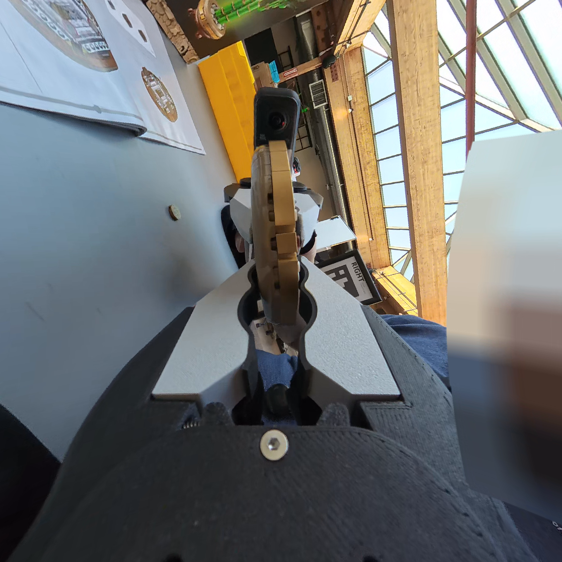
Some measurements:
[request] what is distance of point <82, 84> to the camera
Report lengths in inches.
[reply] 6.0 in
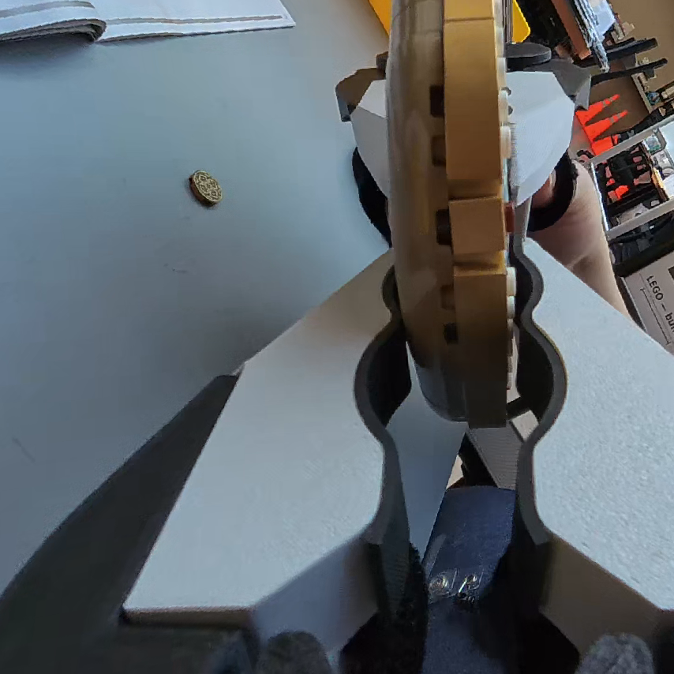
[request] what is distance of point <301, 548> to the camera
Report lengths in inches.
[reply] 2.9 in
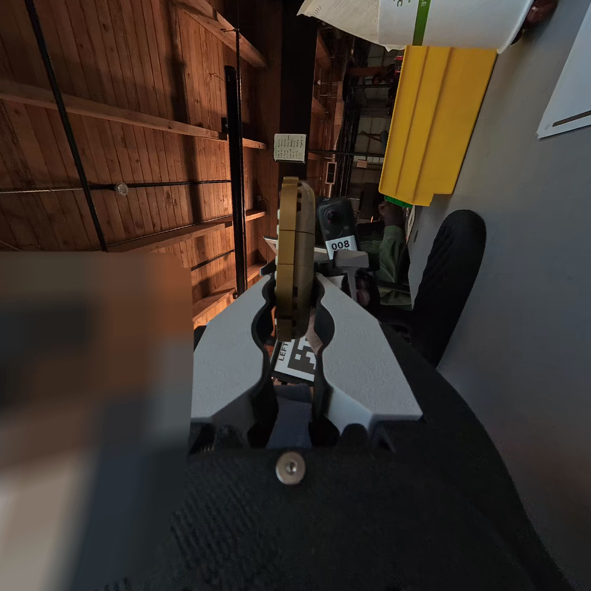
[request] what is distance of point <231, 153> to the camera
Report lengths in inches.
[reply] 147.2 in
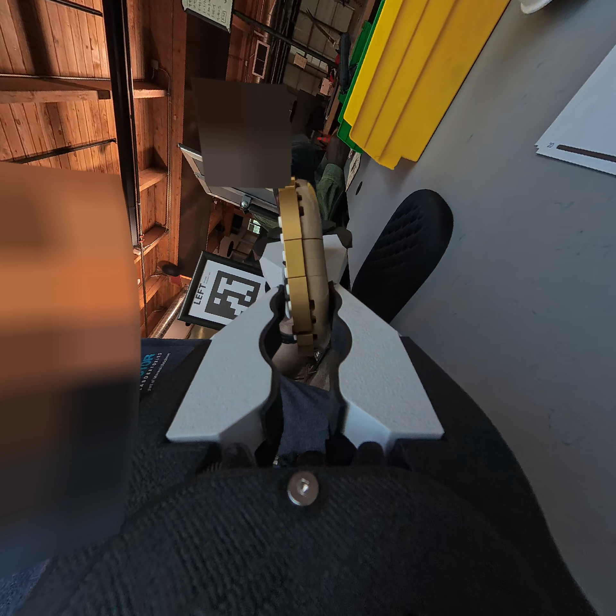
[request] what is distance of point <499, 219> to the camera
Report lengths in inches.
[reply] 7.4 in
